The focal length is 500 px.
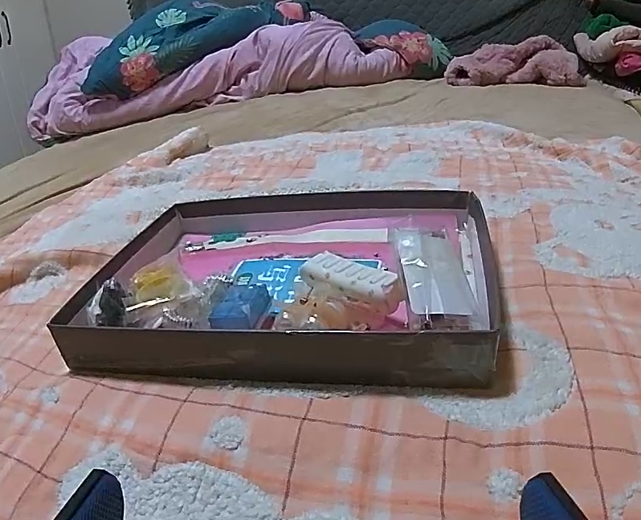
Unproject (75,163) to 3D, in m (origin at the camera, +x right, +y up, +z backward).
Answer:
(-0.612, 0.265, -1.129)

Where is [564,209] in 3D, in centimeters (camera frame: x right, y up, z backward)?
(25.6, 6.1, -47.8)

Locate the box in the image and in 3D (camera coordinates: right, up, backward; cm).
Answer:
(279, 364), at (-2.4, -6.1, -28.3)

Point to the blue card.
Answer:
(275, 278)

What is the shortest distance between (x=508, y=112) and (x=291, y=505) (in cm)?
95.2

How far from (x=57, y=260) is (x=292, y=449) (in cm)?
37.2

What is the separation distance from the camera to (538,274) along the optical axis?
0.361 m

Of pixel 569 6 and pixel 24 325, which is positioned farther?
pixel 569 6

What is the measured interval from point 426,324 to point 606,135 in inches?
29.18

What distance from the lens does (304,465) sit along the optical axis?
22.9cm

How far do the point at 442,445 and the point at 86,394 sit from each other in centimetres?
22.9

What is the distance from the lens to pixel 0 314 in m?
0.427

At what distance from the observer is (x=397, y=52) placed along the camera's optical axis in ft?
4.905

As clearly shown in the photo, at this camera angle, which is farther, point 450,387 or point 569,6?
point 569,6

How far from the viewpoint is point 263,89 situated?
60.11 inches

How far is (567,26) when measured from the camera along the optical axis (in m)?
1.680

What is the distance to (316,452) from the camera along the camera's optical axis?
0.769ft

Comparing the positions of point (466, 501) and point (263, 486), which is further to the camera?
point (263, 486)

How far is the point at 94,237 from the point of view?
56.5cm
